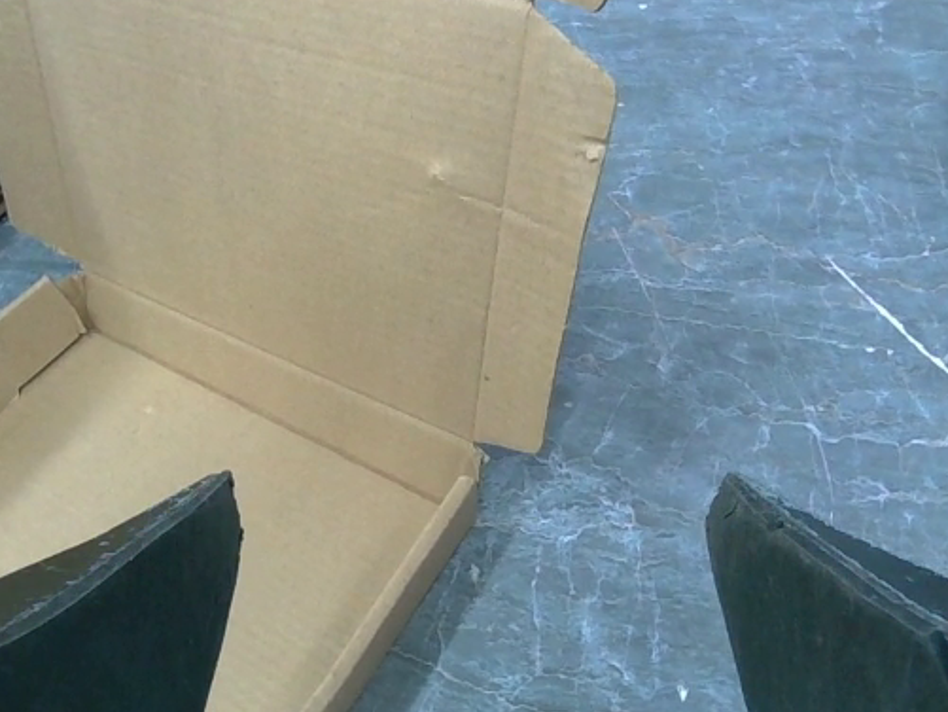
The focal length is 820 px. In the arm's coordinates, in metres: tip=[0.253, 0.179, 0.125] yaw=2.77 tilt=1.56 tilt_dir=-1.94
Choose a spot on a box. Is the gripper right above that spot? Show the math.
Box: at (298, 120)
Going straight down, the gripper lands at: (513, 702)
Gap right in the picture ≈ -0.052 m
Gap up in the picture ≈ 0.131 m
Picture right, in the arm's axes = (cos(yaw), sin(yaw)) = (cos(2.77), sin(2.77)) = (-0.932, 0.363)
Picture up, in the arm's axes = (-sin(yaw), cos(yaw)) = (-0.363, -0.932)
Move = gap right × picture right + gap up × picture up = -0.052 × (-0.932, 0.363) + 0.131 × (-0.363, -0.932) = (0.001, -0.141) m
New position = tip + move = (0.253, 0.179) + (0.001, -0.141) = (0.254, 0.038) m
Distance to move = √(0.001² + (-0.141)²) = 0.141 m
Lined up (within 0.02 m)? 0.141 ≥ 0.02, so no
